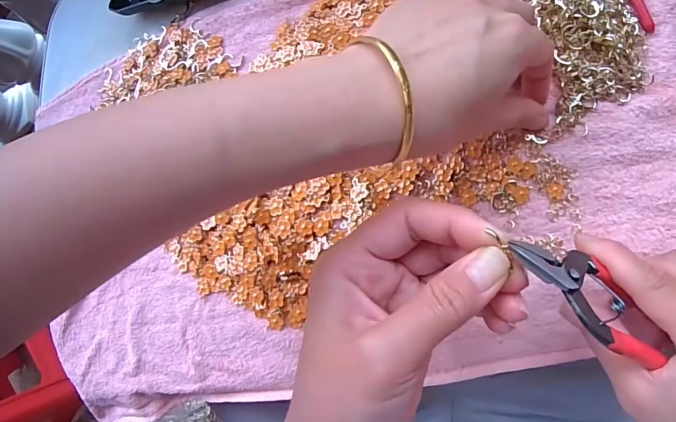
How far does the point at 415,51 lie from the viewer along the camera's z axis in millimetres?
166

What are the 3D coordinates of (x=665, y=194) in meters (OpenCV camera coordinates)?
(0.182, -0.016, 0.204)

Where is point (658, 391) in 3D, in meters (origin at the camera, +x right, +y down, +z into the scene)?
(0.137, 0.078, 0.146)

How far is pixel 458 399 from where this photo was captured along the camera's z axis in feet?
1.168

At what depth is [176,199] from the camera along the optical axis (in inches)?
5.45

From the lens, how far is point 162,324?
0.976ft

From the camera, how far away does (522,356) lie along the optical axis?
225 mm

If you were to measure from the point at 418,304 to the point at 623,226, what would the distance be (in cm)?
14.2

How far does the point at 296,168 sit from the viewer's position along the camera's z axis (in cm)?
14.7

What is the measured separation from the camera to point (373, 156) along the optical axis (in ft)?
0.527

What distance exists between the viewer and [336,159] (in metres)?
0.153

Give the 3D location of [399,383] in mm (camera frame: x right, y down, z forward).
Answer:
(21, 62, 152)

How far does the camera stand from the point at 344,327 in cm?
17.0
